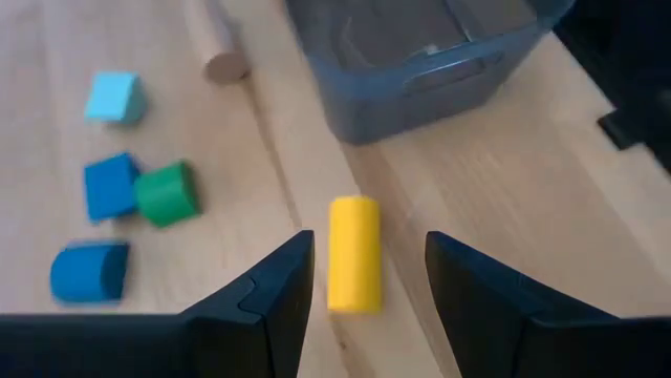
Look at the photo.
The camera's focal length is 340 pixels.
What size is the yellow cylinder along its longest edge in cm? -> Approx. 6.3 cm
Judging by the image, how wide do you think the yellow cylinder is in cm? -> Approx. 3.0 cm
